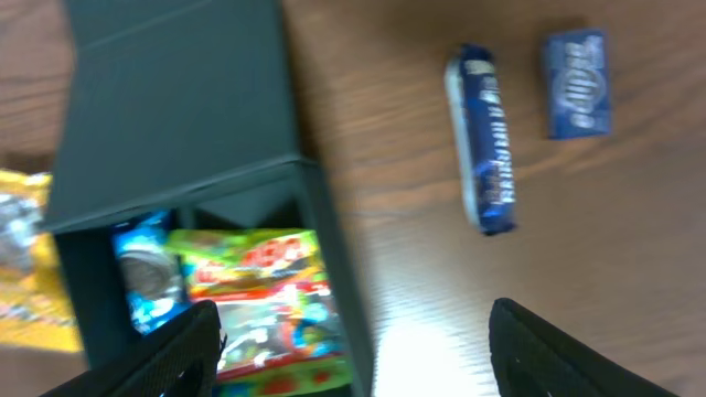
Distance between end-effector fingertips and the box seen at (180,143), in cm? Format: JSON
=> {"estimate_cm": 21.6}
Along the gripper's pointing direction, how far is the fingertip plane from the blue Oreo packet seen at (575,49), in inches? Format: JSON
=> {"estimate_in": 8.2}
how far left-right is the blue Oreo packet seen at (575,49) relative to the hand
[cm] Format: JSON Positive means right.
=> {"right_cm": 16.3}
